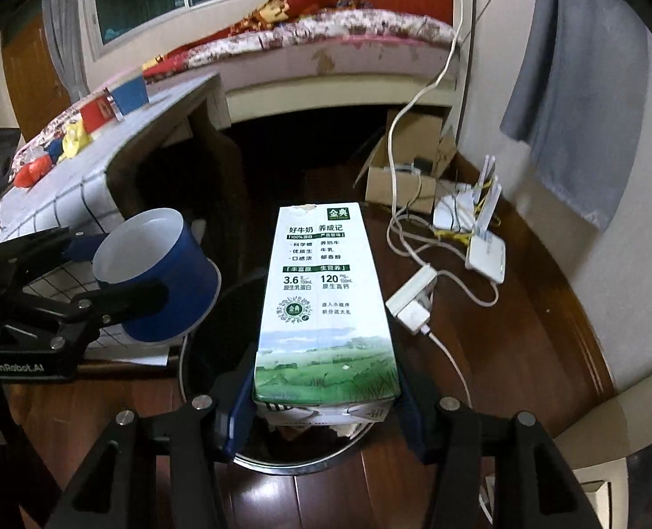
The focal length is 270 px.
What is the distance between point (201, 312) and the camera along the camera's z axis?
151 millimetres

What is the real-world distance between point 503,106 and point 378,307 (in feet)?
2.660

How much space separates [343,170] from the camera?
0.915 meters

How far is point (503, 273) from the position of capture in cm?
56.6

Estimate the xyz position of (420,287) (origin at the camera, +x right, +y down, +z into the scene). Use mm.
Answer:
(183, 44, 506)

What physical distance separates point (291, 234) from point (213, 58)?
68.1 cm

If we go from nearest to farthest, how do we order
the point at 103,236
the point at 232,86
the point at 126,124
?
the point at 103,236, the point at 126,124, the point at 232,86

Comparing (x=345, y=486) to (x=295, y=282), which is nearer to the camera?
(x=295, y=282)

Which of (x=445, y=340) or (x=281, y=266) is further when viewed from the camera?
(x=445, y=340)

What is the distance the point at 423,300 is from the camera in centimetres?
51.8

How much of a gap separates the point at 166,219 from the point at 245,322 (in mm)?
235

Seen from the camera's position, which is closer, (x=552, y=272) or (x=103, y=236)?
(x=103, y=236)

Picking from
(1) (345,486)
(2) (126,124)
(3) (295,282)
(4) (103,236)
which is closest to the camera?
(3) (295,282)

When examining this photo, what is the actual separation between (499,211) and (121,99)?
948 mm

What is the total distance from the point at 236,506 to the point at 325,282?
46.6cm

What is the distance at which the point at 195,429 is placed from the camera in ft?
0.196

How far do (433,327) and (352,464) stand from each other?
0.310 metres

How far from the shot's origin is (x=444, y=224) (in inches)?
26.44

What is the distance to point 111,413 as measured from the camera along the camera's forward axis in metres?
0.405

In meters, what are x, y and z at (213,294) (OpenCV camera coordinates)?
(-0.070, 0.018, 0.160)

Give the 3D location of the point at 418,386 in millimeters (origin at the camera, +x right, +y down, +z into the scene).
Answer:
(32, 41, 82)

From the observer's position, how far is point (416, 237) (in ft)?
2.206

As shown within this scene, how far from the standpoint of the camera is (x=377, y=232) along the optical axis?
0.704 meters
